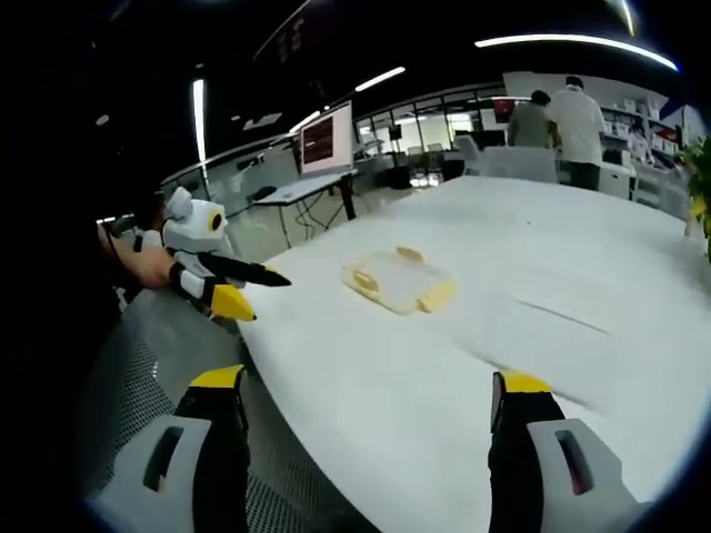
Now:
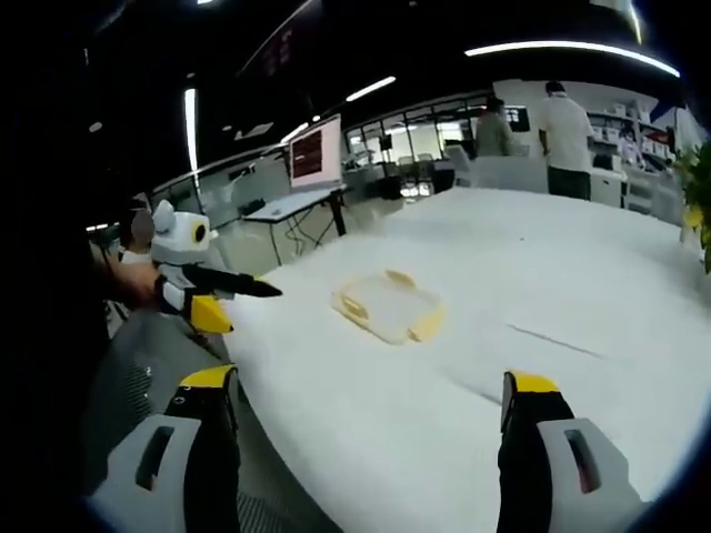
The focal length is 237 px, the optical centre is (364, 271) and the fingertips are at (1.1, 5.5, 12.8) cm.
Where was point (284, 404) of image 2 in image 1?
[295, 376]
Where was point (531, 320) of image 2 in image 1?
[537, 297]
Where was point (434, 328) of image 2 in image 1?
[444, 300]
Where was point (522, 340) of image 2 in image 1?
[529, 314]
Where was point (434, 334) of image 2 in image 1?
[443, 306]
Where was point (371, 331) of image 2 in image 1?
[381, 303]
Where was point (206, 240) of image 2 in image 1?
[221, 228]
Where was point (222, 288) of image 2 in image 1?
[235, 276]
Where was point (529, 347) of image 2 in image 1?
[536, 321]
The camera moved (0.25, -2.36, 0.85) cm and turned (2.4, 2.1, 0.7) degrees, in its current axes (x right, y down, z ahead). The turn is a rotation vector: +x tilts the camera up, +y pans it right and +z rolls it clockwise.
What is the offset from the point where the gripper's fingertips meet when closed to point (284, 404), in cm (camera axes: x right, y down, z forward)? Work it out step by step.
Same point in image 1: (295, 376)
Lens distortion: too large to triangulate
Estimated depth: about 23.2 cm
Right of the camera: about -9.2 cm
Down from the camera: about 15.5 cm
Offset = (right, down, depth) - fingertips = (-9.2, 15.5, 23.2) - (1.1, 5.5, 12.8) = (-10.3, 10.0, 10.4) cm
Is that point where the fingertips would close? no
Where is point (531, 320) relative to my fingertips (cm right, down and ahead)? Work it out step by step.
Same point in image 1: (537, 297)
Lens distortion: too large to triangulate
Estimated depth: about 25.3 cm
Right of the camera: about 22.3 cm
Down from the camera: about 6.5 cm
Offset = (right, down, depth) - fingertips = (22.3, 6.5, 25.3) - (1.1, 5.5, 12.8) = (21.2, 1.0, 12.5) cm
Is that point where the fingertips would close? no
